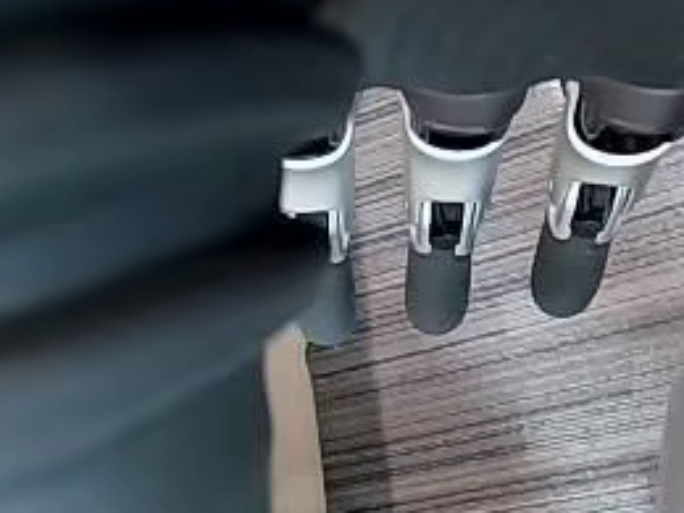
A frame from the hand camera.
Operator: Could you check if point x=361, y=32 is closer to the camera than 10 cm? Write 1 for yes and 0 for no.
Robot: 1
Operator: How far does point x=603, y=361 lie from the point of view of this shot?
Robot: 50.6 cm
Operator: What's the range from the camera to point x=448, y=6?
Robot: 7.9 cm
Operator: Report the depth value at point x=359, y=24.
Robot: 7.1 cm
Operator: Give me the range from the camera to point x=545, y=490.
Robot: 49.5 cm
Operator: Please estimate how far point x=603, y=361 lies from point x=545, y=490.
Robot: 9.2 cm
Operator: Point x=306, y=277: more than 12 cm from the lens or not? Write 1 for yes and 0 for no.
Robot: 0
